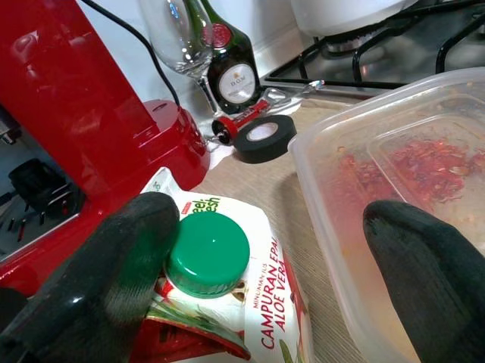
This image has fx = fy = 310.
Quick check: width of the green cap seen at [206, 252] (cm)? Answer: ~2.5 centimeters.
What's the length of the vector from the green cap seen at [206, 252] to the drink carton seen at [265, 303] (cm)? Answer: ~2.9 centimeters.
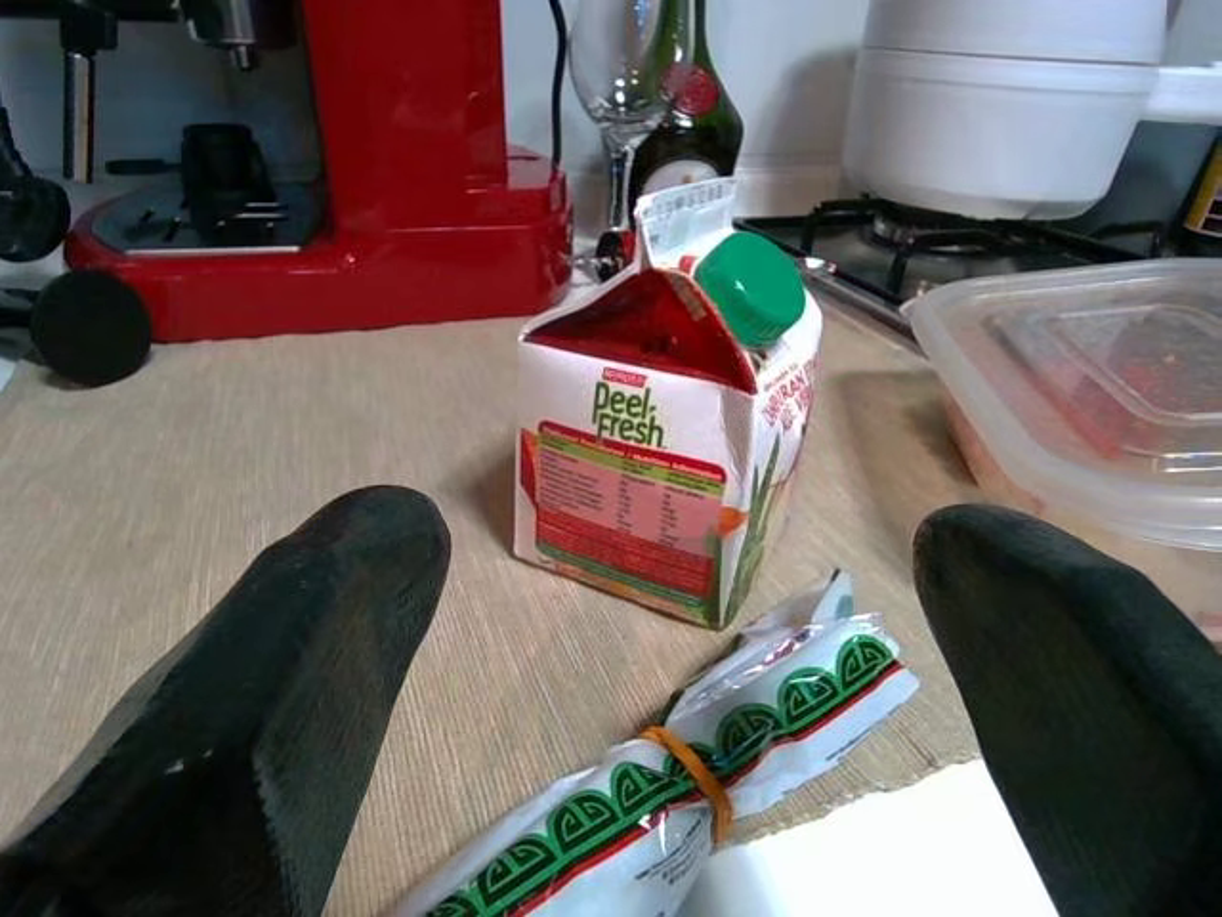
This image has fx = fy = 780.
Quick check: width of the small juice carton seen at [659, 449] (cm)? Answer: ~8.0 centimeters.
What's the length of the vector from the flat green-patterned packet seen at [671, 795] to the small juice carton seen at [659, 449] (cm)? Answer: ~8.5 centimeters.
